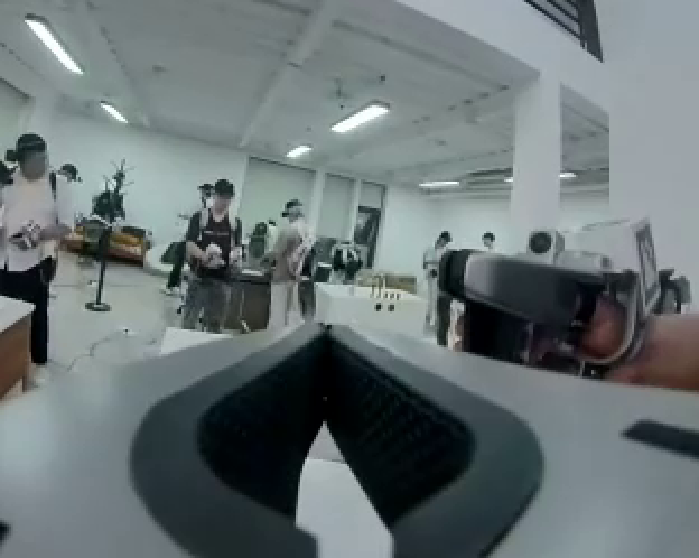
[request] I need the actual distance from pixel (28, 151) to pixel (77, 16), not the on-screen one. (Unit: m)
[reply] 1.46
[request] I'd like the distance from the camera to pixel (220, 151). (Unit: m)
[reply] 4.70
[request] Is pixel (28, 151) nearer the camera than pixel (583, 30) is?
[reply] yep
[request] which one closer to camera, pixel (558, 312) or pixel (261, 160)?
[reply] pixel (558, 312)
[request] Roughly how far is pixel (220, 151) from pixel (583, 30) in the actual scene in m?
[reply] 4.91
[request] does the camera sit more than 3 m from pixel (399, 34)
[reply] nope
